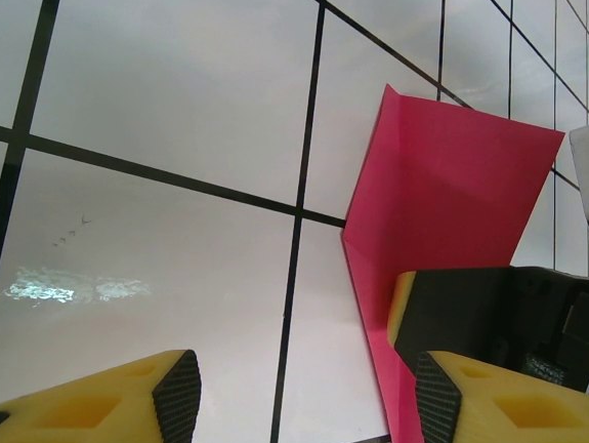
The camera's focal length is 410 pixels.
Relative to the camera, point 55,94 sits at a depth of 11.6 centimetres.
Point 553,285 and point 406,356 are 6.5 centimetres apart.
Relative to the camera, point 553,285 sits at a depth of 13.3 centimetres.
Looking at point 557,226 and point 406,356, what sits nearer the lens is point 406,356.
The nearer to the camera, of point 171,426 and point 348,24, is point 171,426.
